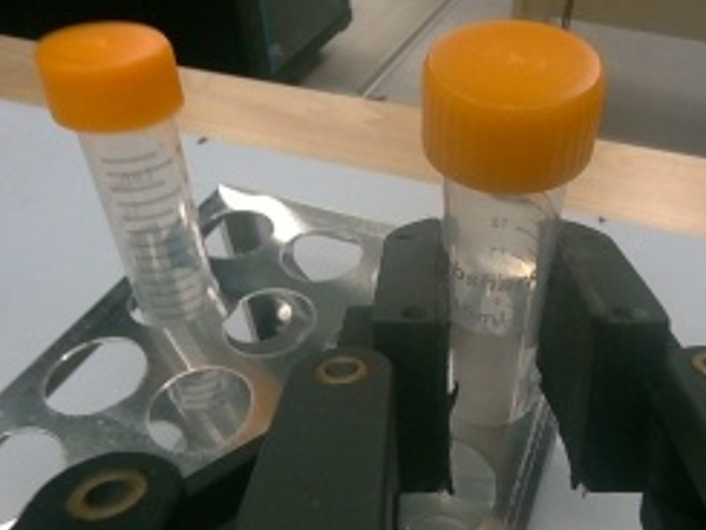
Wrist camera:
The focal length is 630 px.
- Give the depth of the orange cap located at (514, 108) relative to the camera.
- 57 mm
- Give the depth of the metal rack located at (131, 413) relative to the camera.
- 117 mm
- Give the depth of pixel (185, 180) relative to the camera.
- 124 mm
